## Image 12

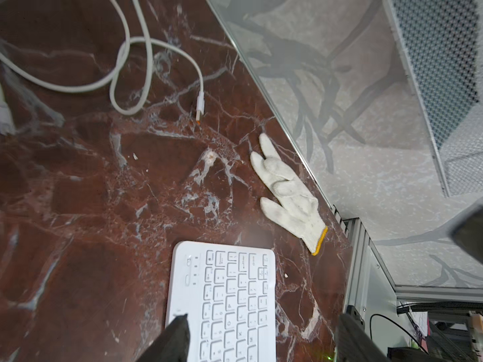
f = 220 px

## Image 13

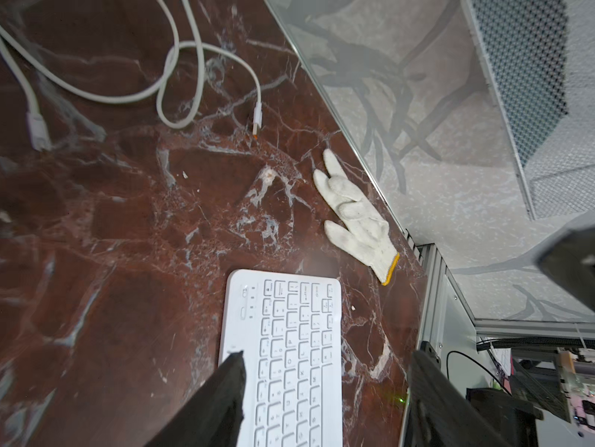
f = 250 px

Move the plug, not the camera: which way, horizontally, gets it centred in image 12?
Right.

